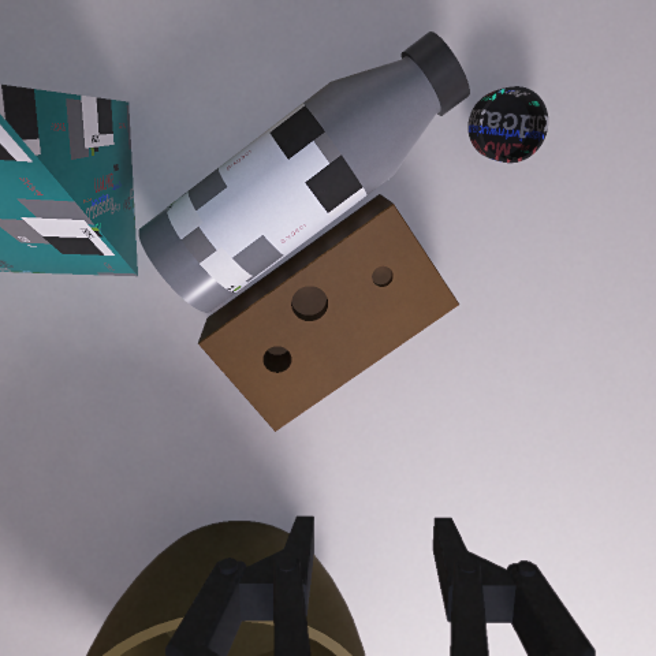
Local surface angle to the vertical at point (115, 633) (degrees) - 2 degrees
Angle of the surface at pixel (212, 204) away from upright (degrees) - 53 degrees
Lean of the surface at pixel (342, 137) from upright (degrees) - 79 degrees
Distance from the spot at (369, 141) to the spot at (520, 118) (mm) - 88mm
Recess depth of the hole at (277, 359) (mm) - 22mm
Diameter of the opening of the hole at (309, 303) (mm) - 16mm
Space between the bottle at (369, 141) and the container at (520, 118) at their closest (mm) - 10mm
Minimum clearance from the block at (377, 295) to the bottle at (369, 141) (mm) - 6mm
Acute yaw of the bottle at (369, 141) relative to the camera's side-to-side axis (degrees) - 36 degrees
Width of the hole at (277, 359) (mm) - 13mm
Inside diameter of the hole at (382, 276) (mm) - 9mm
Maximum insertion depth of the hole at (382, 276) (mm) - 4mm
